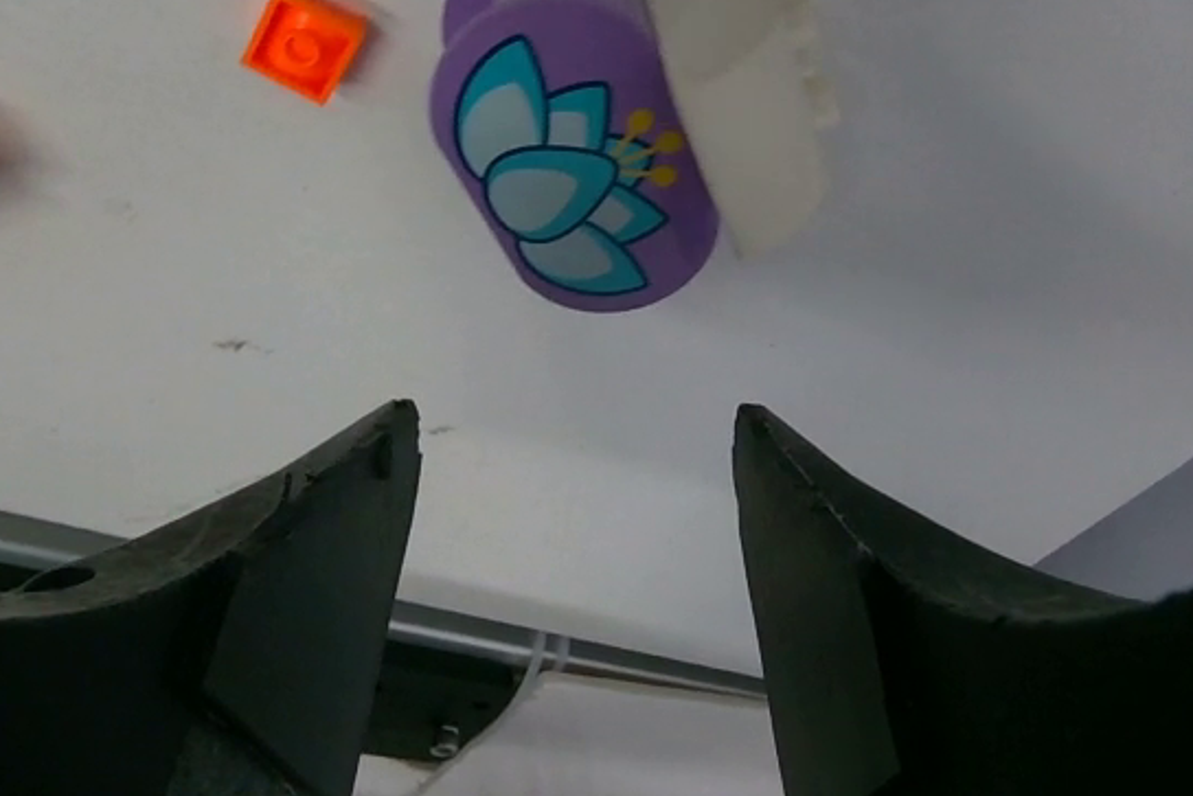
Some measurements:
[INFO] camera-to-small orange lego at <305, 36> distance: 15 centimetres
